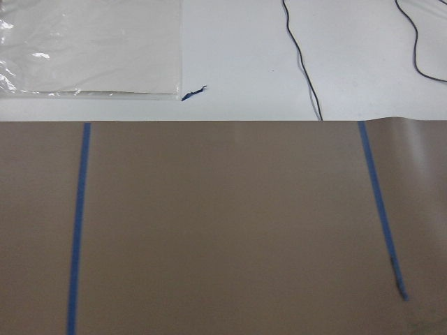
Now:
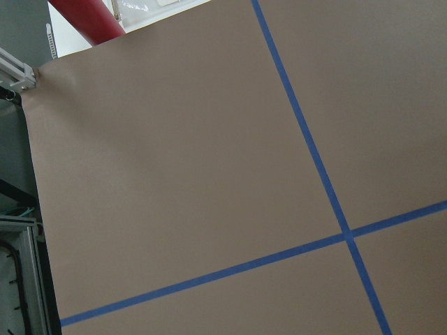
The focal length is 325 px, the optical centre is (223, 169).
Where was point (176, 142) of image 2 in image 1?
out of view
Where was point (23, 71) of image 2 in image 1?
out of view
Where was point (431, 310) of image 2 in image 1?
out of view
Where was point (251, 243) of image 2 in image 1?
out of view
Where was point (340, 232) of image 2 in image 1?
out of view
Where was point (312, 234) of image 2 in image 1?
out of view
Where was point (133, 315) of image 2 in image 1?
out of view
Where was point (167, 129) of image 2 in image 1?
out of view
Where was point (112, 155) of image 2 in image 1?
out of view
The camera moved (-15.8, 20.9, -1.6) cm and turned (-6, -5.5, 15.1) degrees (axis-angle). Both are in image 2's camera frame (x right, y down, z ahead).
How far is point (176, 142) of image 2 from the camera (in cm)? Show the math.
Match in image 1: out of view, so can't triangulate
Depth ≈ 45.4 cm
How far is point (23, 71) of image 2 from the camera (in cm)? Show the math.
Match in image 1: out of view, so can't triangulate
Depth ≈ 48.5 cm
